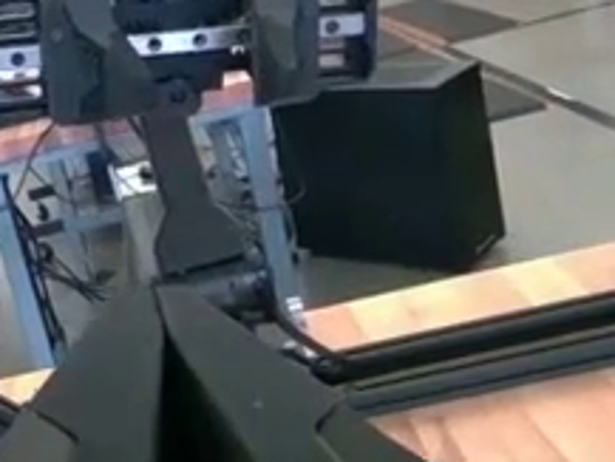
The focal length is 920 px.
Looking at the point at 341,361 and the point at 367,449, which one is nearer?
the point at 367,449

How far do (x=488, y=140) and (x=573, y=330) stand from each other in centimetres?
207.6

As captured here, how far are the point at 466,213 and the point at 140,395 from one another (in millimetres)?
2667

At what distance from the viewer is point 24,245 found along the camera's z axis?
6.511 ft

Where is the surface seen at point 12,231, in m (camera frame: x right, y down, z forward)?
(-0.650, 0.003, 1.955)

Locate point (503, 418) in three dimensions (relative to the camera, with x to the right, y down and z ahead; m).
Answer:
(0.130, 0.131, 0.711)

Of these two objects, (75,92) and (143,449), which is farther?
(75,92)

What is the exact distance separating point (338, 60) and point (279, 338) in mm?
350

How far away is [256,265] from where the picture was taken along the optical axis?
2.277 feet

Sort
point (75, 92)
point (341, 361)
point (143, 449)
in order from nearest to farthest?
1. point (143, 449)
2. point (75, 92)
3. point (341, 361)

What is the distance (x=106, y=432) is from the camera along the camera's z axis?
0.07 m

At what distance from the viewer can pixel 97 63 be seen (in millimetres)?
388

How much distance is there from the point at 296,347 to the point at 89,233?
7.046 ft

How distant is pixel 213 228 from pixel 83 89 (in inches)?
12.12

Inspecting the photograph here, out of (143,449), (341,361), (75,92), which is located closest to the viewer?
(143,449)

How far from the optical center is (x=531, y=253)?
287.5 centimetres

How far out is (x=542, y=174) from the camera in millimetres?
3402

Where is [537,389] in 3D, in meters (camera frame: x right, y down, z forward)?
(0.159, 0.114, 0.739)

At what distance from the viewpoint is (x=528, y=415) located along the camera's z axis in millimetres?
711

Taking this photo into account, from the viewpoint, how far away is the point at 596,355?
0.75 meters

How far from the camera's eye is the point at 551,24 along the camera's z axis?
207.79 inches
